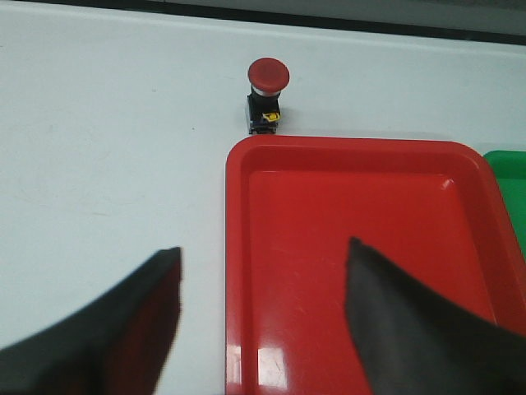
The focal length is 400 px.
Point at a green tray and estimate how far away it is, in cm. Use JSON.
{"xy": [508, 164], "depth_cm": 42.3}
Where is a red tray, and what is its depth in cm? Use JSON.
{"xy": [421, 201], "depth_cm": 41.5}
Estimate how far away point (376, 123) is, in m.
0.46
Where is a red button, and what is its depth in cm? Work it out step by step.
Location: (269, 77)
Edge pixels: (248, 75), (288, 75)
Size in pixels = 288 − 248 = 40 px
Actual size ≈ 3.7 cm
Depth = focal length × actual size ÷ size in pixels = 400 × 3.7 ÷ 40 = 37.0 cm
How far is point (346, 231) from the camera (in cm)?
38.4
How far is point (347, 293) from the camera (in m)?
0.12
